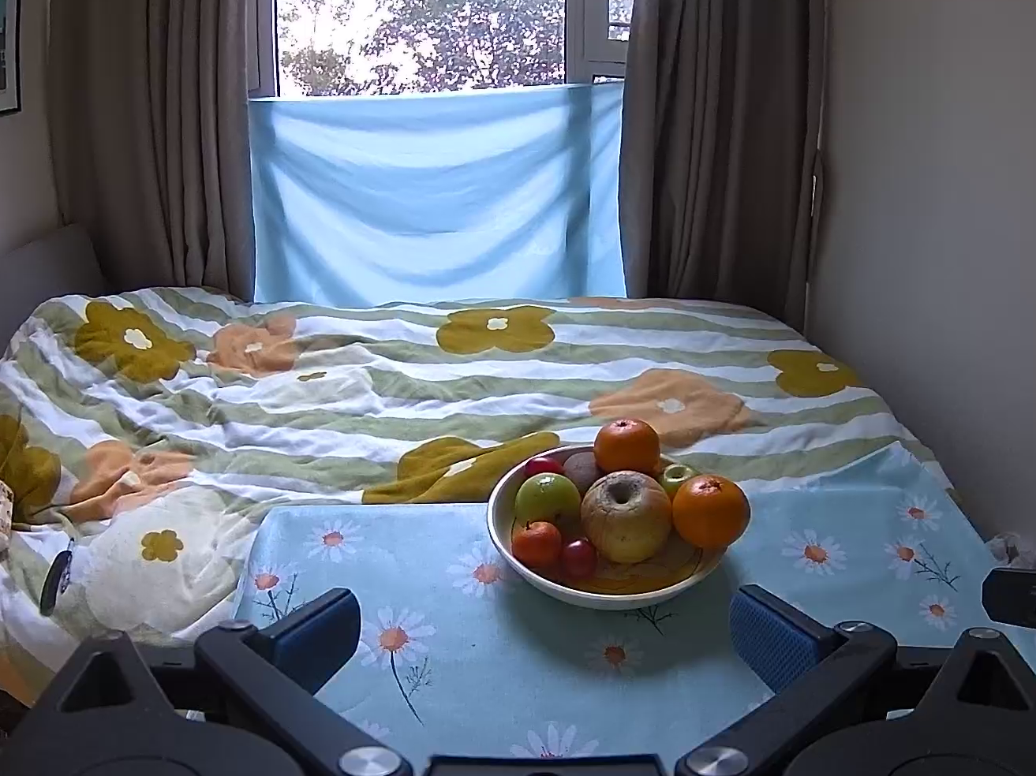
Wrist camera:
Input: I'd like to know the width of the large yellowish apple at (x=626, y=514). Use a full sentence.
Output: The estimated width of the large yellowish apple at (x=626, y=514) is 2.7 inches.
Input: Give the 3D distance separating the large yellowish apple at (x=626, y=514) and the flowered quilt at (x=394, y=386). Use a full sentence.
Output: The real-world distance between the large yellowish apple at (x=626, y=514) and the flowered quilt at (x=394, y=386) is approximately 30.8 inches.
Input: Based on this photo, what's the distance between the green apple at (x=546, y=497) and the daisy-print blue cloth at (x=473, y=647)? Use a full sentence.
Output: Going straight from the green apple at (x=546, y=497) to the daisy-print blue cloth at (x=473, y=647) covers 5.2 inches.
